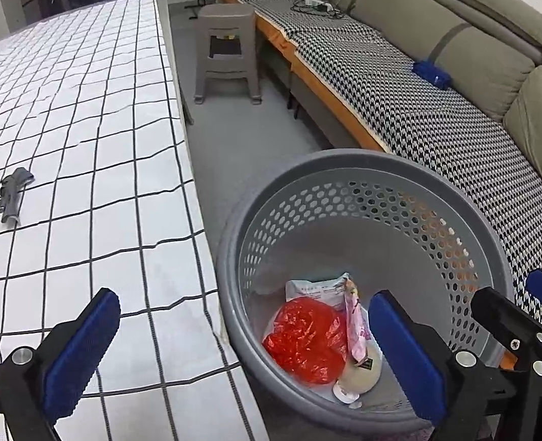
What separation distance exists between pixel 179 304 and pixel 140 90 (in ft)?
0.89

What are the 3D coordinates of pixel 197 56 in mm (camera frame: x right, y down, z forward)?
(-376, -863, 1439)

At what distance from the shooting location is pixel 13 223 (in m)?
0.20

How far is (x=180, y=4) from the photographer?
2.88 m

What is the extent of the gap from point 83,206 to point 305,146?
4.247ft

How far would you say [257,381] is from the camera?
7.06 inches

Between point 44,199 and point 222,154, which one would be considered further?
point 222,154

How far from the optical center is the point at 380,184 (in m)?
0.33

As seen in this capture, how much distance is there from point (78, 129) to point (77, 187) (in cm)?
9.4

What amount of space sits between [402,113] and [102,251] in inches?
35.12

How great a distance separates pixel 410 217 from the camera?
1.105ft

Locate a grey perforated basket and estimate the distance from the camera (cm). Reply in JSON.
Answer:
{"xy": [346, 162], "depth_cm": 31.4}

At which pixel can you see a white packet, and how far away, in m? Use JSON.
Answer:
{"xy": [318, 286], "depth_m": 0.440}

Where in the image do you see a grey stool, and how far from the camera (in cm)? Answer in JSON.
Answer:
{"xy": [227, 53], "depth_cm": 149.6}

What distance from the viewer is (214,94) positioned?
1667 millimetres

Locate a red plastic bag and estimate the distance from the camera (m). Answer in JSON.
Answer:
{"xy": [306, 342], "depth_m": 0.370}

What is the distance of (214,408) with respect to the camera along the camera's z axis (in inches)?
5.35

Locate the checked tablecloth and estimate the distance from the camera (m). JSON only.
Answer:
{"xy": [68, 94], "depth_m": 0.324}

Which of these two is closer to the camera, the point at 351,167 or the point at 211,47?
the point at 351,167

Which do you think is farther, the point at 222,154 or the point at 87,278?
the point at 222,154

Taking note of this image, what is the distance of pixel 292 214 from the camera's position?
0.34 m

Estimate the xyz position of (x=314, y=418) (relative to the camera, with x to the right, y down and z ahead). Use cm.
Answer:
(2.9, 12.2, 16.3)
